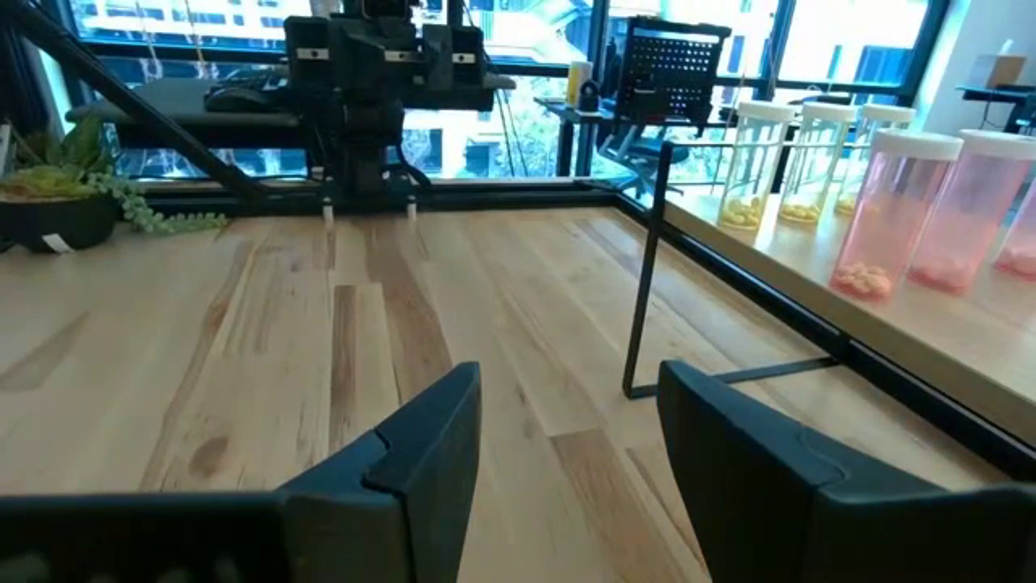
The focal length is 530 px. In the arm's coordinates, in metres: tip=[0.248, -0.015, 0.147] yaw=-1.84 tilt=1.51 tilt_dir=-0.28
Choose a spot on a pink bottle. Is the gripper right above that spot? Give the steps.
Pink bottle: pixel (912, 154)
Spot straight below the gripper: below the image
Error right in the image ~ 0.122 m
Error up in the image ~ 0.093 m
Image right, in the arm's axes = (cos(yaw), sin(yaw)) = (cos(-1.84), sin(-1.84)) = (-0.266, -0.964)
Image up, in the arm's axes = (-sin(yaw), cos(yaw)) = (0.964, -0.266)
Move = error right * image right + error up * image up = 0.122 * (-0.266, -0.964) + 0.093 * (0.964, -0.266) = (0.057, -0.142) m
New position = tip + move = (0.248, -0.015) + (0.057, -0.142) = (0.305, -0.157) m
Distance to move = sqrt(0.057**2 + (-0.142)**2) = 0.153 m
Lined up (within 0.02 m)? 0.153 >= 0.02, so no
